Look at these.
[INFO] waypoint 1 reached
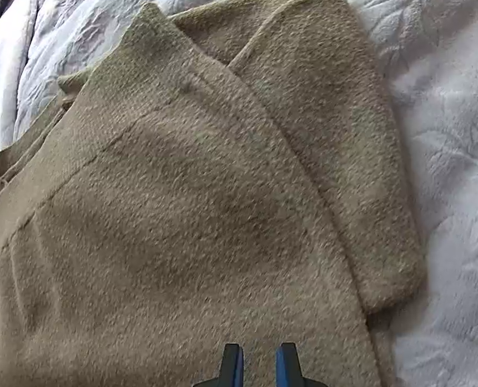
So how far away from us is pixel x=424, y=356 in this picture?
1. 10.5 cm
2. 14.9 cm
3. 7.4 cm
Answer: 1
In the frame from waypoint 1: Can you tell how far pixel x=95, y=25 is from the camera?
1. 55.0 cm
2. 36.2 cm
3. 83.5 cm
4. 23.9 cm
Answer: 4
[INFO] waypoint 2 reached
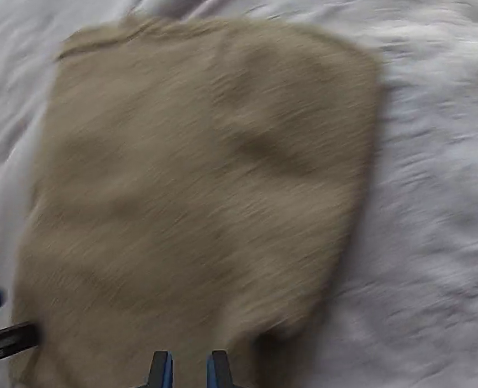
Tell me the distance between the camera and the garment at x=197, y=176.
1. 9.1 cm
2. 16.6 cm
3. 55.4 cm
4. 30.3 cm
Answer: 2
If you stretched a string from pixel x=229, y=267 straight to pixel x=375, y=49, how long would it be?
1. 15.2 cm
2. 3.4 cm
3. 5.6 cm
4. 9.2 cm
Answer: 1
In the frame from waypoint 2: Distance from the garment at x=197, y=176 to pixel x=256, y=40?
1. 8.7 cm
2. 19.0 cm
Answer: 1
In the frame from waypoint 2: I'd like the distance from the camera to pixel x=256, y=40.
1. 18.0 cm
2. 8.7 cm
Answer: 1
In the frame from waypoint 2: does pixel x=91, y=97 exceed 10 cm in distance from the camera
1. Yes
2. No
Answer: 1
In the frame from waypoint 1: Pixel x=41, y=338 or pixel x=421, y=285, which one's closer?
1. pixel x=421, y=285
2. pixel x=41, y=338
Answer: 1
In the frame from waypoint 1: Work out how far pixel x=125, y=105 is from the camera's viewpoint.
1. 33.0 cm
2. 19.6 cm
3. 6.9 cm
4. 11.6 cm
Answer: 2
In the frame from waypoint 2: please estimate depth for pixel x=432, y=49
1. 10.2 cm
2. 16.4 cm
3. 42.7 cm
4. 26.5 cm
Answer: 2
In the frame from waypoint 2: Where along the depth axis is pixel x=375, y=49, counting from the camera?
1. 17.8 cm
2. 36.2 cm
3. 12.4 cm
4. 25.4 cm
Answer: 1
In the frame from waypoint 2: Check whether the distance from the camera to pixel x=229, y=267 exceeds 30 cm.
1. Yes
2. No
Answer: 2
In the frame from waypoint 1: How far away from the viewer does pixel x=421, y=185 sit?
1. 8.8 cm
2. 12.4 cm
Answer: 2
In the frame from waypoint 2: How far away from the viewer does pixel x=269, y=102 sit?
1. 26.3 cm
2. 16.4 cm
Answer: 2
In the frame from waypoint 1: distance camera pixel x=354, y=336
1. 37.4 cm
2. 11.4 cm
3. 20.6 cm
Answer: 2
